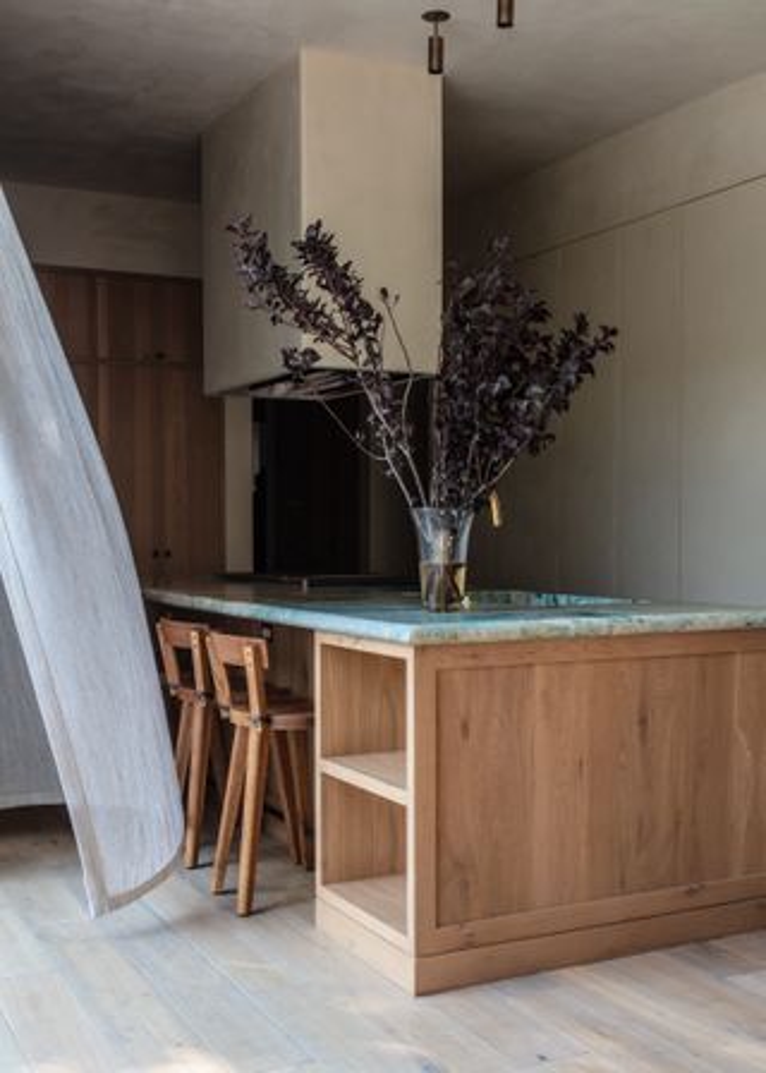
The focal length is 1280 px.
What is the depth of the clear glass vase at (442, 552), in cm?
335.2
